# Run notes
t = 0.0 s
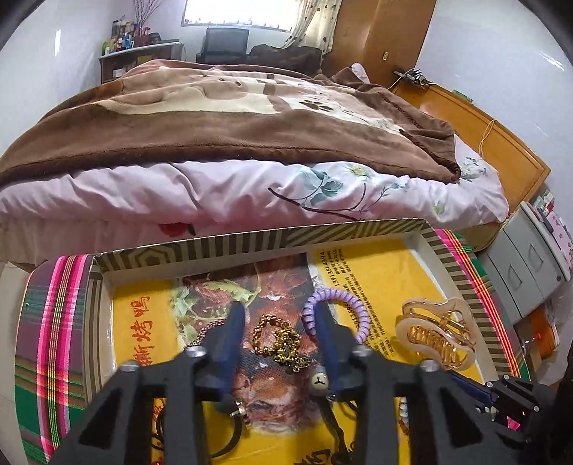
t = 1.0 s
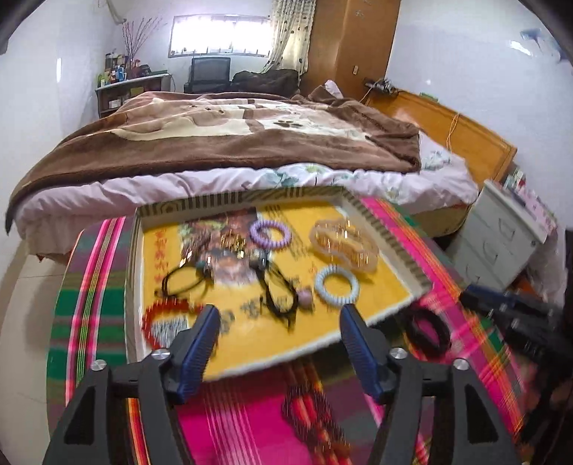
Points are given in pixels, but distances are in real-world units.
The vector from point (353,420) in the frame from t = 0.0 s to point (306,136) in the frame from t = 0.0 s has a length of 55 cm.
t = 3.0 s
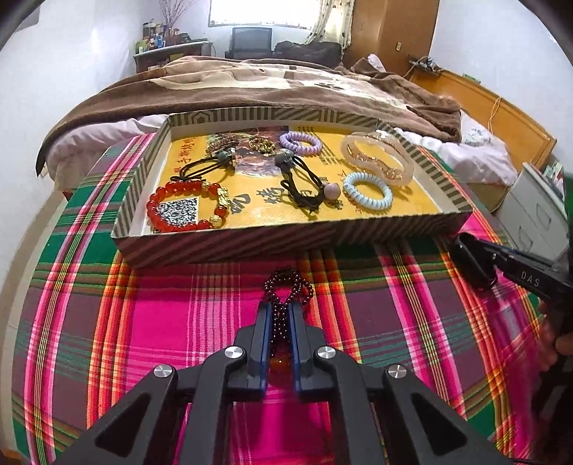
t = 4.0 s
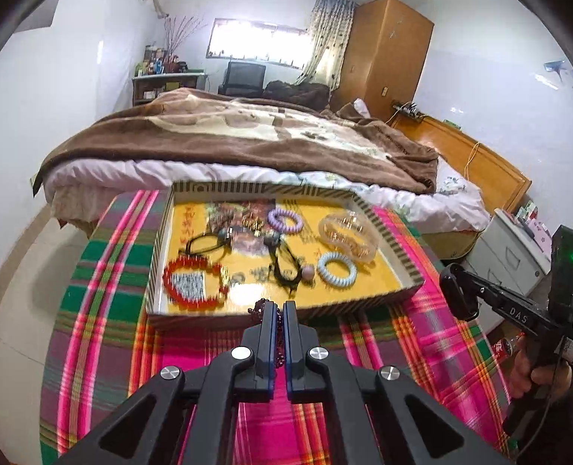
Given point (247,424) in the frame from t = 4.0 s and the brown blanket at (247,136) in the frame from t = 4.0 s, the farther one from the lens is the brown blanket at (247,136) in the frame from t = 4.0 s.
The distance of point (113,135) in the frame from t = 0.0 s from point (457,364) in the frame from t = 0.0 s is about 63 cm.
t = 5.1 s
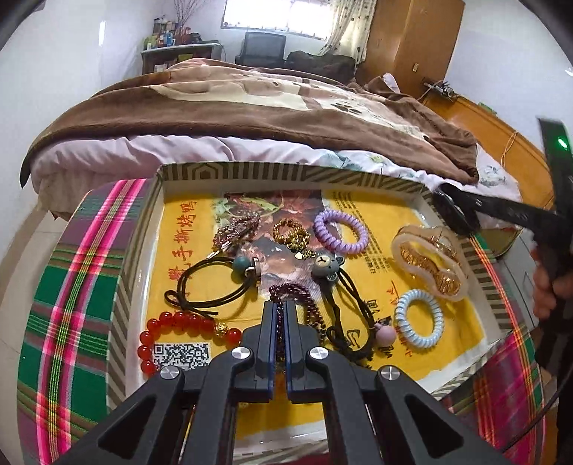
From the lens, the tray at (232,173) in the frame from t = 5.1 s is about 22 cm away.
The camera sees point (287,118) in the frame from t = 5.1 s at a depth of 56 cm.
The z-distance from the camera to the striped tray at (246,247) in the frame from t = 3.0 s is 15 cm.
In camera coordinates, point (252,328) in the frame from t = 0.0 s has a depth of 15 cm.
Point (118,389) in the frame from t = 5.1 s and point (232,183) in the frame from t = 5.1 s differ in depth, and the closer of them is point (118,389) in the frame from t = 5.1 s.
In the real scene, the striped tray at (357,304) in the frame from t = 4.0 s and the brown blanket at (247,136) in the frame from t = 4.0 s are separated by 76 cm, point to point.
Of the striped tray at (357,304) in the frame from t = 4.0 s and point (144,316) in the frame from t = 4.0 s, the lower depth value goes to point (144,316) in the frame from t = 4.0 s.
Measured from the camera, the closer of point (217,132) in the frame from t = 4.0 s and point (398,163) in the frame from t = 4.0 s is point (217,132) in the frame from t = 4.0 s.
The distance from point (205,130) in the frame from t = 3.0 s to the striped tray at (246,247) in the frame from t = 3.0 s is 22 cm.
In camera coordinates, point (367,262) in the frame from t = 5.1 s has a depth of 19 cm.
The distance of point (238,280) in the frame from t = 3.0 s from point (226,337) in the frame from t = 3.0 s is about 4 cm.
